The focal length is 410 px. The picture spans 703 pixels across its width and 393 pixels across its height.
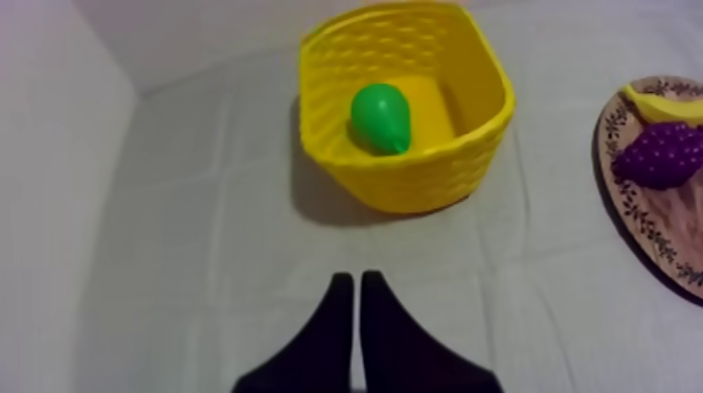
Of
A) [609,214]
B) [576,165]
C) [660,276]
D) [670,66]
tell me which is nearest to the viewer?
[660,276]

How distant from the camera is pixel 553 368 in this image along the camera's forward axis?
29.5cm

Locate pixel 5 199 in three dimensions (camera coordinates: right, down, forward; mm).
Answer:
(-411, -1, 351)

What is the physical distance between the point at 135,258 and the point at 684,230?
64.5 cm

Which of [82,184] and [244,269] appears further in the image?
[82,184]

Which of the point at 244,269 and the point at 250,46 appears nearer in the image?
the point at 244,269

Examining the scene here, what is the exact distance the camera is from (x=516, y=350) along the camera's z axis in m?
0.313

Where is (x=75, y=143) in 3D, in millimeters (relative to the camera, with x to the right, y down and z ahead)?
(-402, -82, 487)

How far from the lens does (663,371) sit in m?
0.258

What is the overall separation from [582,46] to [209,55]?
589 mm

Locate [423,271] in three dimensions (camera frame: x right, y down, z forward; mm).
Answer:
(68, 68, 378)

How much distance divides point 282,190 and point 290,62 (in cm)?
24.1

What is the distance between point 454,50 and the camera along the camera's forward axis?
17.30 inches

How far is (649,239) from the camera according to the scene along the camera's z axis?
320 millimetres

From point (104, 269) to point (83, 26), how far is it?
390 millimetres

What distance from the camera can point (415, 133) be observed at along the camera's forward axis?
46.2 centimetres

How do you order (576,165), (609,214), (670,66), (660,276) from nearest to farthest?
(660,276)
(609,214)
(576,165)
(670,66)

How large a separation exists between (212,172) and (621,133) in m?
0.514

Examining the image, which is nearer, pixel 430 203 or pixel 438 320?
pixel 438 320

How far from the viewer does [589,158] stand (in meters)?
0.400

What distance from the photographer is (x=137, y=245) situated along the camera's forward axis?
1.551 ft

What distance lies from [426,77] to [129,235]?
44.6 cm

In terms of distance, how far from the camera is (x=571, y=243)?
354mm
